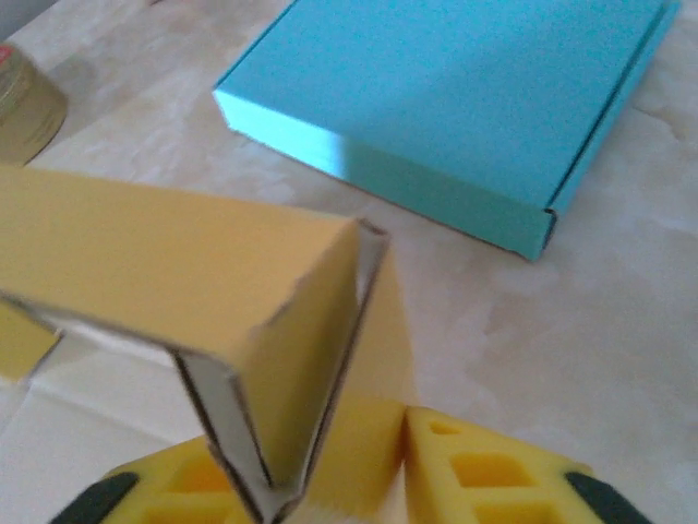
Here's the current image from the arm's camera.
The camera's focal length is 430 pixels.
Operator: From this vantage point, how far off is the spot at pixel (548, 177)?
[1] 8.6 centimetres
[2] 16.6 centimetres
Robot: [2] 16.6 centimetres
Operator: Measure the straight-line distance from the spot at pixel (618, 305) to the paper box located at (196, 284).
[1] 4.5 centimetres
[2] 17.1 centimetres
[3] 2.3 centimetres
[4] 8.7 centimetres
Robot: [2] 17.1 centimetres
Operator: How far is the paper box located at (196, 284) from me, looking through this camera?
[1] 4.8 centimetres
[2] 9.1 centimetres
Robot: [1] 4.8 centimetres
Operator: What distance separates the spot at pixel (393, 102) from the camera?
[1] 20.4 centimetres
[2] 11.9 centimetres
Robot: [1] 20.4 centimetres
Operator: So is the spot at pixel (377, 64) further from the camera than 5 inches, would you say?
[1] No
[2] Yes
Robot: [2] Yes
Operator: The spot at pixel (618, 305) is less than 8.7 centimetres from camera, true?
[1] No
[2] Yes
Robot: [1] No
